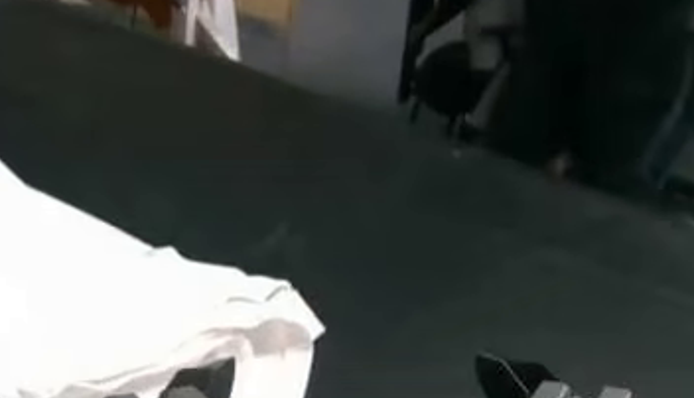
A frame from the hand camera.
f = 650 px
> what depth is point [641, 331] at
18.1 in
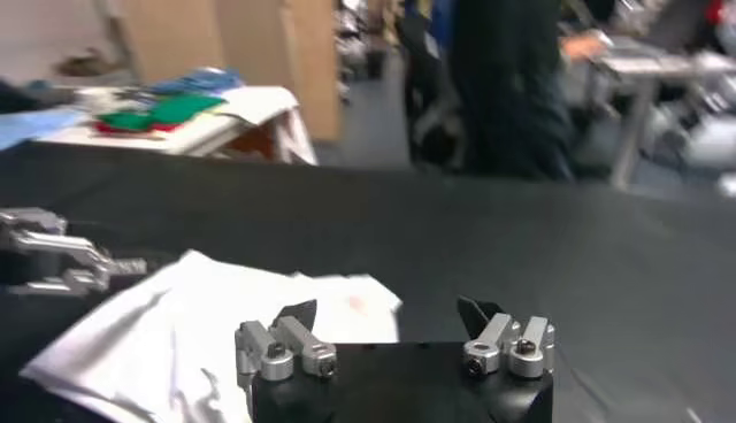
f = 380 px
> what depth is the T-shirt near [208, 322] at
15.4 in
